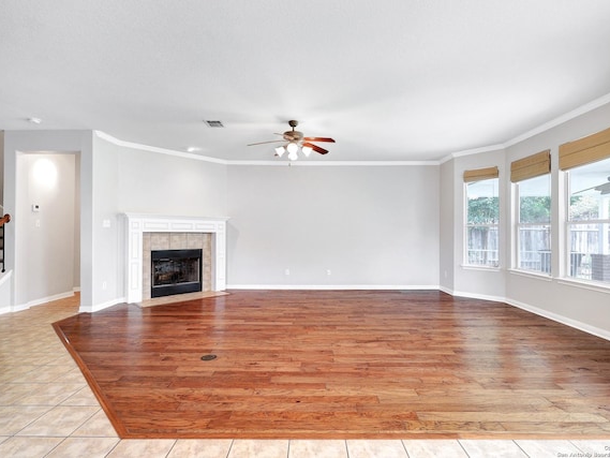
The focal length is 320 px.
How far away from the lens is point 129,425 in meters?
2.03

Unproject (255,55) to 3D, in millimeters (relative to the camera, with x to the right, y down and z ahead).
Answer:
(-434, -1534, 2796)

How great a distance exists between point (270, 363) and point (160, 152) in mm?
4737

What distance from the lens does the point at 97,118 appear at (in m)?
4.41

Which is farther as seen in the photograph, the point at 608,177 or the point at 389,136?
the point at 389,136

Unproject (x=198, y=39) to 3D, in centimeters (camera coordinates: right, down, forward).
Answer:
(-86, -154, 256)

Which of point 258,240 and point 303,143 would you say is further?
point 258,240

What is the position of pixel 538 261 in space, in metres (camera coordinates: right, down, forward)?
(3.64, 0.50, 4.92)

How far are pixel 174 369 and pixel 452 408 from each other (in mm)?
2311

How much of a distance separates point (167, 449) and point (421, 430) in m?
1.52

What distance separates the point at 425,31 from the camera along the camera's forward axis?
2.46 meters

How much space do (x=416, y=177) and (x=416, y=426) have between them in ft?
18.8

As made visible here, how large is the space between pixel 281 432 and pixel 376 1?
9.44ft

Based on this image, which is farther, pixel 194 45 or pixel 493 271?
pixel 493 271

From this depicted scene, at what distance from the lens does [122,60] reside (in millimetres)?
2894

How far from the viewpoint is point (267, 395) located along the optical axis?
241 centimetres

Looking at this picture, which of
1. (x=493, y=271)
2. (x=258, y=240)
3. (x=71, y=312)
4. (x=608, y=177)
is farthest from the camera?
(x=258, y=240)

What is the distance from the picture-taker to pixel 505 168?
557 centimetres

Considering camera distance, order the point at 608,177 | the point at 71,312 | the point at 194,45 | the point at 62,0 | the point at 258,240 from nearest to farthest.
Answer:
1. the point at 62,0
2. the point at 194,45
3. the point at 608,177
4. the point at 71,312
5. the point at 258,240

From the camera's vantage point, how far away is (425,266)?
6913mm

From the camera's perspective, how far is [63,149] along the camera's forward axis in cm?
498

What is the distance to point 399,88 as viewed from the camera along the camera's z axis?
3439mm

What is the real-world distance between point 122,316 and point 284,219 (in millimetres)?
3537
